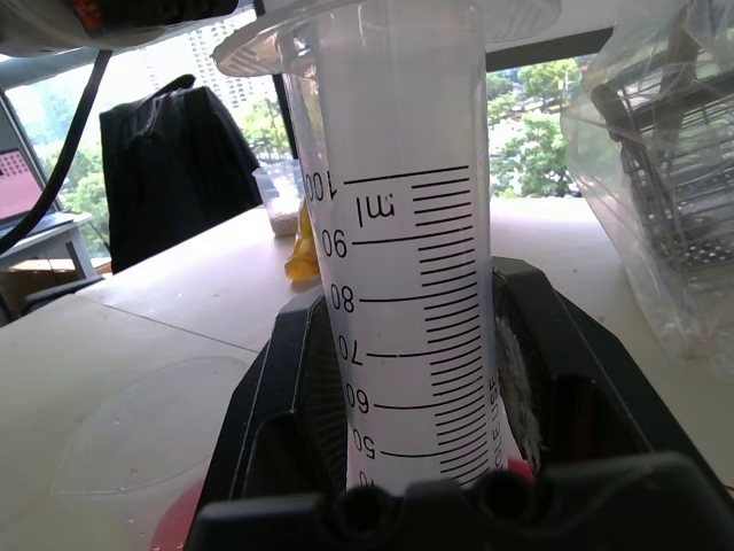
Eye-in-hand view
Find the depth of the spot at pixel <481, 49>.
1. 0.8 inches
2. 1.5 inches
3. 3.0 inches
3. 3.0 inches
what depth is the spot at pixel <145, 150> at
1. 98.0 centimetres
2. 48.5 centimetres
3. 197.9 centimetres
1. 98.0 centimetres
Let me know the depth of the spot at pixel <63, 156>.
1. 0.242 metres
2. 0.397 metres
1. 0.242 metres
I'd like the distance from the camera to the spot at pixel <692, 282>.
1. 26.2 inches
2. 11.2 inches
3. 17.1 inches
2. 11.2 inches
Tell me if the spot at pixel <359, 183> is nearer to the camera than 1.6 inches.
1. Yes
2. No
2. No
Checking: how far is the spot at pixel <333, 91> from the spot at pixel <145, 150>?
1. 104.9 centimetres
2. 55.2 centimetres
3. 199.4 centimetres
1. 104.9 centimetres
